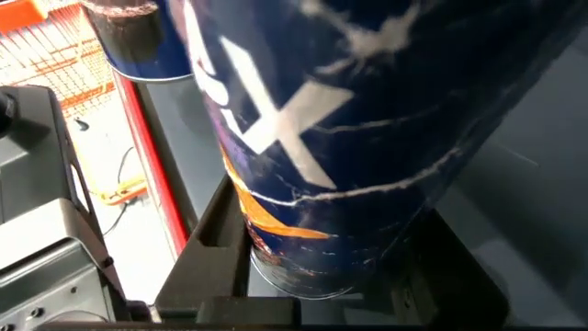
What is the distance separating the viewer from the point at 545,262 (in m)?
0.15

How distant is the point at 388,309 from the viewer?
14.1cm

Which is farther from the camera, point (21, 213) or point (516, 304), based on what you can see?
point (21, 213)

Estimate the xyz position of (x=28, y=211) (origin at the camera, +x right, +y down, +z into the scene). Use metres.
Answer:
(-0.273, 0.049, 0.308)

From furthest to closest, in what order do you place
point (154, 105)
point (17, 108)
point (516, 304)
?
point (17, 108) > point (154, 105) > point (516, 304)

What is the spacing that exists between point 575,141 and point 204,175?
232mm

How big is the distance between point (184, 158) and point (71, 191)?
23.4 cm

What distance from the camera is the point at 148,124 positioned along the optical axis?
19.7 cm

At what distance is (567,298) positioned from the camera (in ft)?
0.47

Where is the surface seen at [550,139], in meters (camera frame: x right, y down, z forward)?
(0.165, -0.016, 0.190)

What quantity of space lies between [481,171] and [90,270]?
13.75 inches

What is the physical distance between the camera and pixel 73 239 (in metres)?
0.30

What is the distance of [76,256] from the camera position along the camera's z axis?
0.29 m

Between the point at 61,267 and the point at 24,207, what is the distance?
0.08 m

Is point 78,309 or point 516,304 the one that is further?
point 78,309

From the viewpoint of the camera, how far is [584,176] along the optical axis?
17.7 cm

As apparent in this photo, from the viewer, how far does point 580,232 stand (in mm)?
160

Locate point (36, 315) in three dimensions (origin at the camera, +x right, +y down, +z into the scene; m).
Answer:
(-0.233, 0.138, 0.271)

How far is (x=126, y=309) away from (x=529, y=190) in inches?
13.64

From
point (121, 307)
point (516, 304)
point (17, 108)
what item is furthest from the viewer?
point (17, 108)

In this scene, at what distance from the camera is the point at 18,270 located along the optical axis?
283mm

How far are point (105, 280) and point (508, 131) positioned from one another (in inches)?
14.40

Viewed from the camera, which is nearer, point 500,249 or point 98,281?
point 500,249
